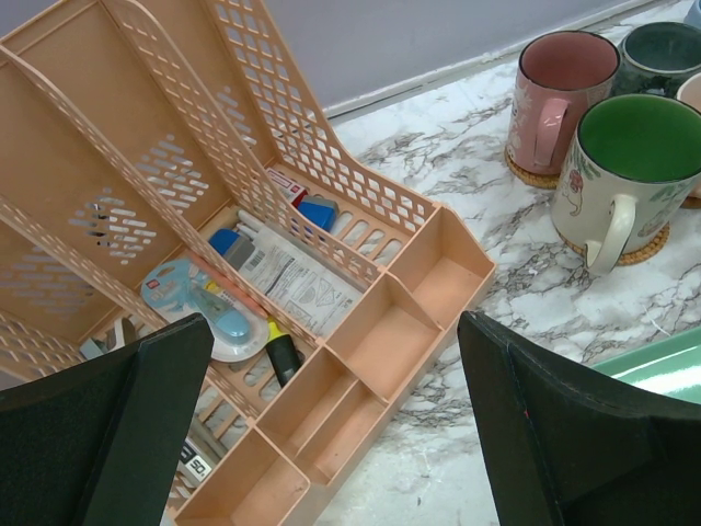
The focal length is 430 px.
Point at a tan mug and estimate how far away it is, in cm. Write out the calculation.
Location: (597, 203)
Endpoints: (574, 138), (671, 213)
Size in pixels = √((671 − 574)² + (213 − 138)²) = 123 px
True size ≈ 10.3 cm
Distance from the camera = focal length × true size / size in pixels = 430 × 10.3 / 123 = 36.0 cm
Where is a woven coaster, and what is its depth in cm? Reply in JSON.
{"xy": [655, 246], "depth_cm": 41.7}
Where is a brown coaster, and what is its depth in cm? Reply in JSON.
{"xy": [533, 180], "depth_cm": 47.9}
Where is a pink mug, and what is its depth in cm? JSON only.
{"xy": [567, 68], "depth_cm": 42.1}
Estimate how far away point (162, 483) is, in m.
0.112
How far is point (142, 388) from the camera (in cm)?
10.1
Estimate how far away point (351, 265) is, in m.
0.417
